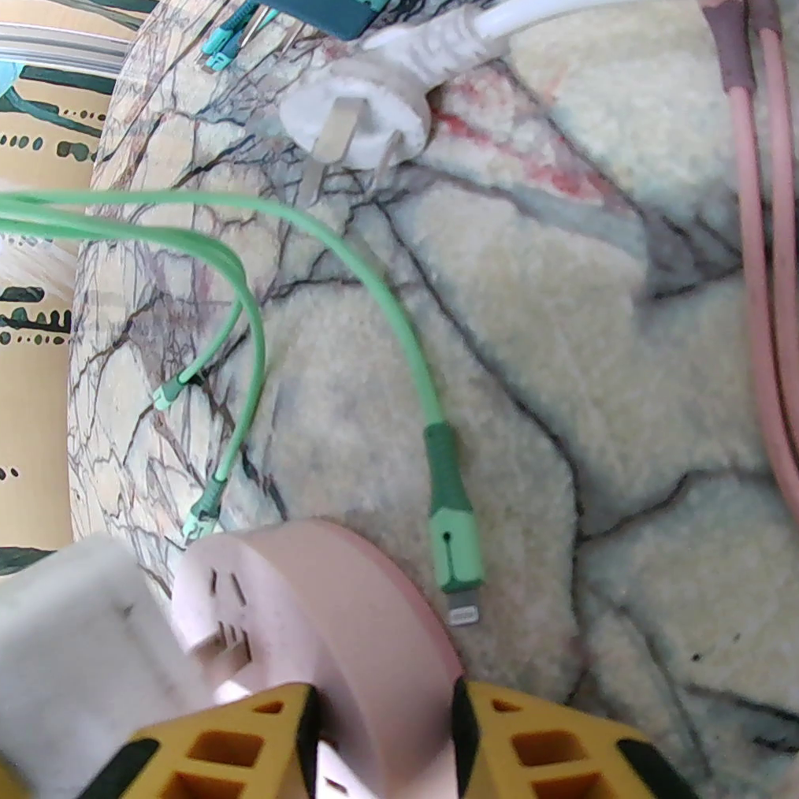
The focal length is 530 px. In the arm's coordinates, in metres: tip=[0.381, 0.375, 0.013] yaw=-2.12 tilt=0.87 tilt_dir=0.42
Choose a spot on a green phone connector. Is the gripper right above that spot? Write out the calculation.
Green phone connector: pixel (453, 535)
Going straight down, the gripper lands at: (405, 663)
Error right in the picture ≈ 0.001 m
Error up in the picture ≈ 0.023 m
Picture right, in the arm's axes = (cos(yaw), sin(yaw)) = (cos(-2.12), sin(-2.12)) = (-0.522, -0.853)
Picture up, in the arm's axes = (-sin(yaw), cos(yaw)) = (0.853, -0.522)
Move = error right * picture right + error up * picture up = 0.001 * (-0.522, -0.853) + 0.023 * (0.853, -0.522) = (0.019, -0.013) m
Goal = tip + move = (0.381, 0.375) + (0.019, -0.013) = (0.400, 0.362) m
Distance to move = sqrt(0.019^2 + (-0.013)^2) = 0.023 m
Lined up (within 0.02 m)? 0.023 >= 0.02, so no
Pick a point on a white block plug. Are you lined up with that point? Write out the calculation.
White block plug: pixel (24, 646)
Going straight down, the gripper lands at: (405, 663)
Error right in the picture ≈ -0.035 m
Error up in the picture ≈ 0.006 m
Picture right, in the arm's axes = (cos(yaw), sin(yaw)) = (cos(-2.12), sin(-2.12)) = (-0.522, -0.853)
Picture up, in the arm's axes = (-sin(yaw), cos(yaw)) = (0.853, -0.522)
Move = error right * picture right + error up * picture up = -0.035 * (-0.522, -0.853) + 0.006 * (0.853, -0.522) = (0.023, 0.027) m
Goal = tip + move = (0.381, 0.375) + (0.023, 0.027) = (0.404, 0.402) m
Distance to move = sqrt(0.023^2 + 0.027^2) = 0.035 m
Lined up (within 0.02 m)? 0.035 >= 0.02, so no
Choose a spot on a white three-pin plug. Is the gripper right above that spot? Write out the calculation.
White three-pin plug: pixel (358, 123)
Going straight down, the gripper lands at: (405, 663)
Error right in the picture ≈ -0.010 m
Error up in the picture ≈ 0.103 m
Picture right, in the arm's axes = (cos(yaw), sin(yaw)) = (cos(-2.12), sin(-2.12)) = (-0.522, -0.853)
Picture up, in the arm's axes = (-sin(yaw), cos(yaw)) = (0.853, -0.522)
Move = error right * picture right + error up * picture up = -0.010 * (-0.522, -0.853) + 0.103 * (0.853, -0.522) = (0.093, -0.045) m
Goal = tip + move = (0.381, 0.375) + (0.093, -0.045) = (0.474, 0.330) m
Distance to move = sqrt(0.093^2 + (-0.045)^2) = 0.103 m
Lined up (within 0.02 m)? 0.103 >= 0.02, so no
